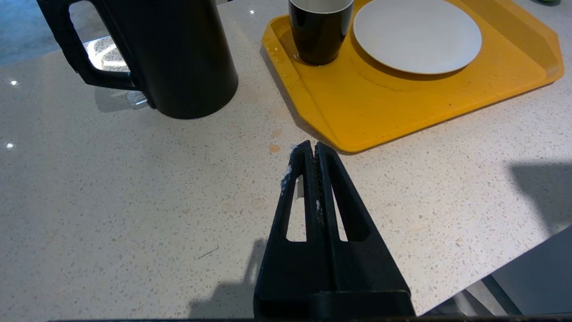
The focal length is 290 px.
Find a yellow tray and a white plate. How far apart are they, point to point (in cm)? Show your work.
Yellow tray: at (364, 102), depth ~ 42.0 cm
White plate: at (420, 36), depth ~ 47.3 cm
Gap across the image ~ 16.1 cm
Depth gap = 47.3 - 42.0 = 5.3 cm
Distance = sqrt(gap across the image**2 + depth gap**2) = sqrt(16.1**2 + 5.3**2) = 16.9 cm
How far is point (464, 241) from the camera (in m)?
0.318
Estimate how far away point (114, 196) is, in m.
0.359
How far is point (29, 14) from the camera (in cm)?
191.5
